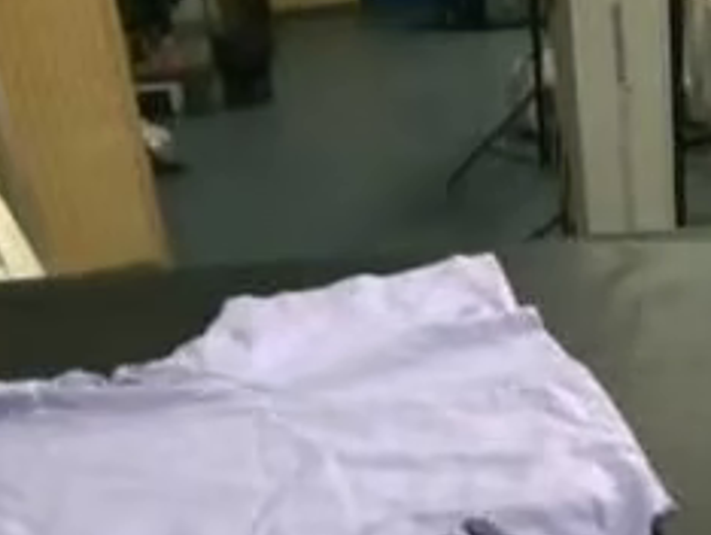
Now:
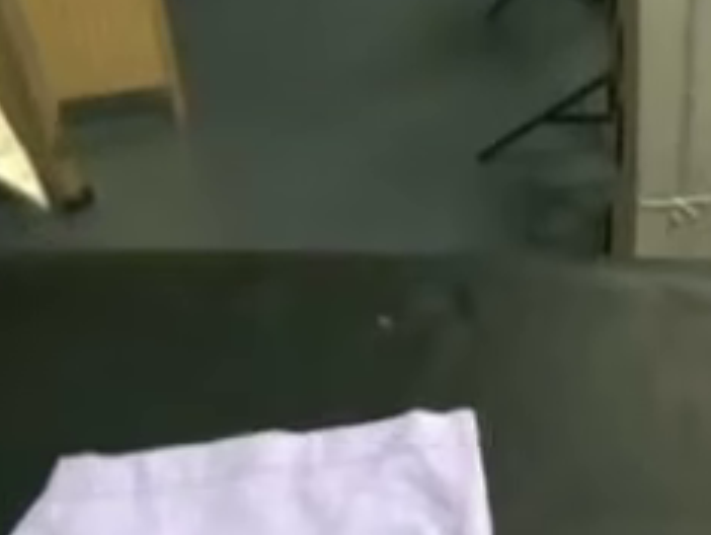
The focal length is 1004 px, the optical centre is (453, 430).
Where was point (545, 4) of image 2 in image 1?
[500, 172]
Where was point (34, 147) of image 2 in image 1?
hidden
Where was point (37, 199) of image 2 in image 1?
hidden
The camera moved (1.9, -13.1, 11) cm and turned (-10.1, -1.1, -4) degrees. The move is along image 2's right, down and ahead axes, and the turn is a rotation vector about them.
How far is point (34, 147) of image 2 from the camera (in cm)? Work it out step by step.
Same point in image 1: hidden, so can't triangulate
Depth ≈ 214.6 cm
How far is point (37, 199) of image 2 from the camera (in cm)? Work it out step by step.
Same point in image 1: hidden, so can't triangulate
Depth ≈ 118.9 cm
